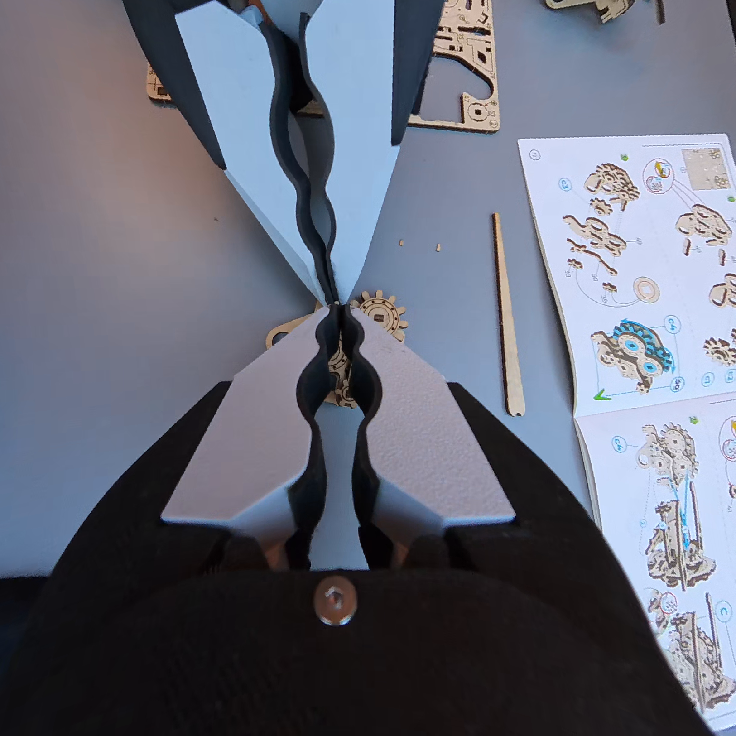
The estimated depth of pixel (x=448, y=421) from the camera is 3.4 inches.
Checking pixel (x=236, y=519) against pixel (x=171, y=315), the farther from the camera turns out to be pixel (x=171, y=315).
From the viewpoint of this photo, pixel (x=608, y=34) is 8.7 inches away.
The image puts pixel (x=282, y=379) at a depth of 3.8 inches.
